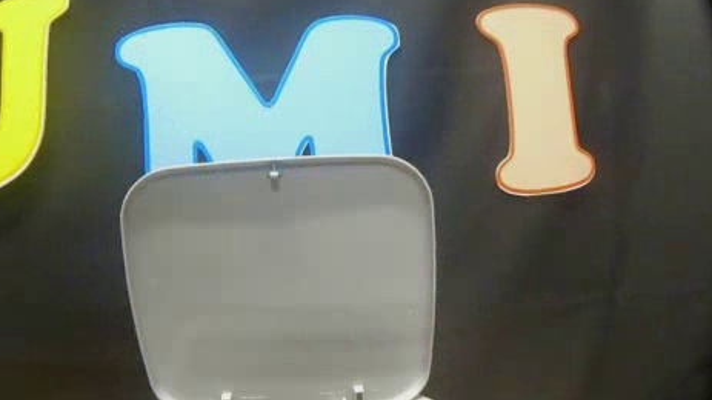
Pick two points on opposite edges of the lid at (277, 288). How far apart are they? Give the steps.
Actual size ≈ 18.8 cm
Edges: (129, 298), (434, 279)
Size in the image = √((434 - 129)² + (298 - 279)²) = 306 px
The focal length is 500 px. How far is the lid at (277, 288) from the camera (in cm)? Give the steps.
Distance from the camera = focal length × actual size / size in the image = 500 × 18.8 / 306 = 30.7 cm
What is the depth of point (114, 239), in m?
0.564
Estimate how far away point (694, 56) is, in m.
0.623
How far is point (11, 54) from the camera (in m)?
0.528
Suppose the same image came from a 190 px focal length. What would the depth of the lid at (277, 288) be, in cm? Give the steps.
Distance from the camera = focal length × actual size / size in the image = 190 × 18.8 / 306 = 11.7 cm
